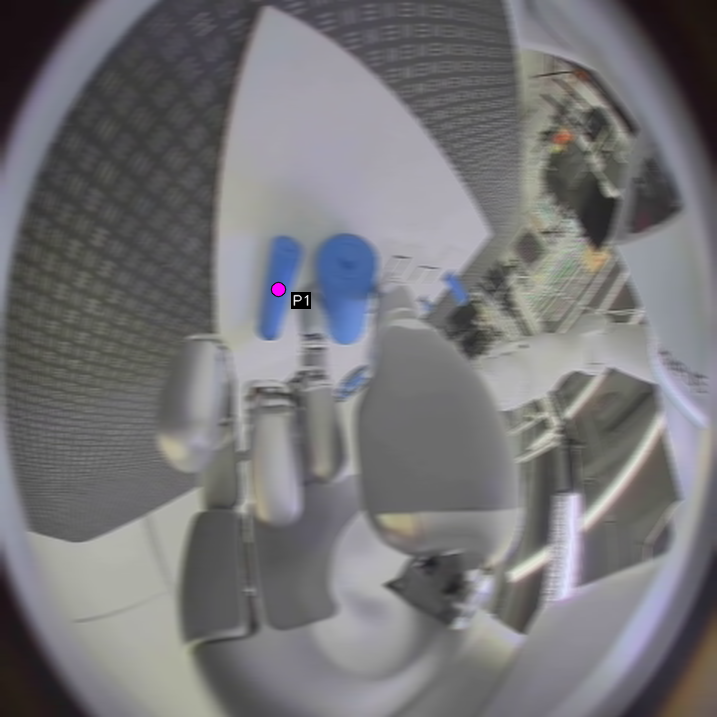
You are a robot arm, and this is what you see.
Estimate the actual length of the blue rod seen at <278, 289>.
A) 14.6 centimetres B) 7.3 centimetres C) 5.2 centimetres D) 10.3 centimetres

C

